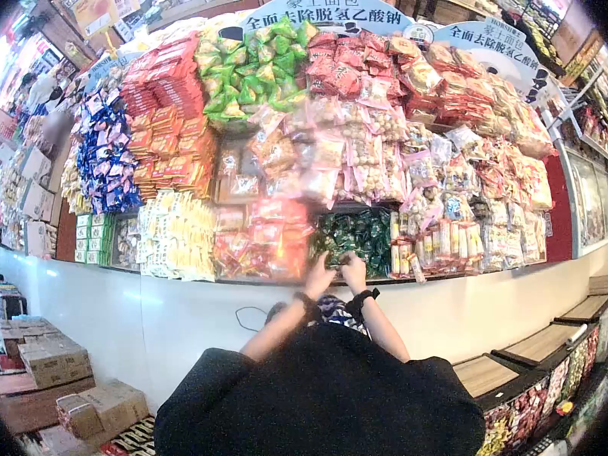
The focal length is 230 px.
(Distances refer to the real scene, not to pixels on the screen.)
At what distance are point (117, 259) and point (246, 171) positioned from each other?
2.560 ft

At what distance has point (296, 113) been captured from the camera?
61.8 centimetres

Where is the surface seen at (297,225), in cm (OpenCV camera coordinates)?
(-1.8, -0.8, 65.9)

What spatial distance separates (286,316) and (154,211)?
0.539 metres

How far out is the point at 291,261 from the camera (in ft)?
2.183

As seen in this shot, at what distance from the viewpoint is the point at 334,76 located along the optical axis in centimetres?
52.5

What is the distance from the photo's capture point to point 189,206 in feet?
2.218

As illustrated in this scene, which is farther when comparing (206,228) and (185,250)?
(206,228)

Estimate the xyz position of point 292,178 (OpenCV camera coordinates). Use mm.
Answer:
(-34, -142, 665)

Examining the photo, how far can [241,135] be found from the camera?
0.738 meters

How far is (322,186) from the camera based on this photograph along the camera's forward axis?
632 mm

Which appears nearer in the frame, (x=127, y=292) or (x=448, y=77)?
(x=448, y=77)

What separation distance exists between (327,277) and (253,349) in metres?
0.286

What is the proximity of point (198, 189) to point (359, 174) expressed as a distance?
493 mm

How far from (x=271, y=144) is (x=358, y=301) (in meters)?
0.494

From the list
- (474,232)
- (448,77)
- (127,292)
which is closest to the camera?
(448,77)

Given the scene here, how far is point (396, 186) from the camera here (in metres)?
0.631

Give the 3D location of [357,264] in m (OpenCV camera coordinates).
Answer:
(0.150, 0.104, 0.644)

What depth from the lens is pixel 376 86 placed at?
21.16 inches

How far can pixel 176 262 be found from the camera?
603 mm

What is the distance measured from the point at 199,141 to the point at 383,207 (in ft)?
2.043

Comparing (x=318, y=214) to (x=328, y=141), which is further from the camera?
(x=318, y=214)

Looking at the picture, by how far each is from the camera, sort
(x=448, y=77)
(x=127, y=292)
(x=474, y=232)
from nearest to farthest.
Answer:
(x=448, y=77), (x=474, y=232), (x=127, y=292)
